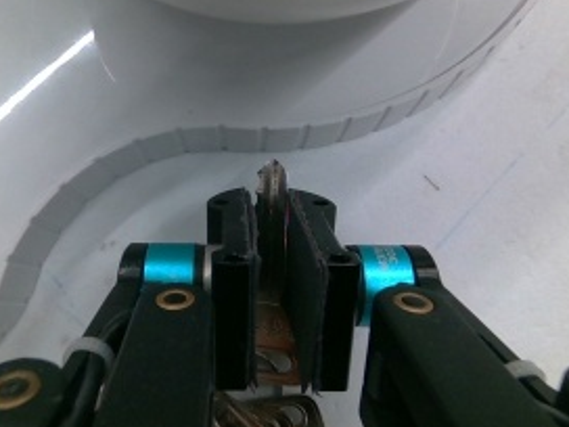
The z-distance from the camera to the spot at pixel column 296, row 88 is 11.3 cm.
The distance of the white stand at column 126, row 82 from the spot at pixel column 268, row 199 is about 4.9 cm.
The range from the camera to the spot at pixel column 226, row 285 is 7.4 cm.
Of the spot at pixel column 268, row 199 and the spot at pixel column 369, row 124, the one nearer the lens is the spot at pixel column 268, row 199.
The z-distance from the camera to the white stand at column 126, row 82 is 11.0 cm.
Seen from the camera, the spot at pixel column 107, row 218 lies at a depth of 11.7 cm.
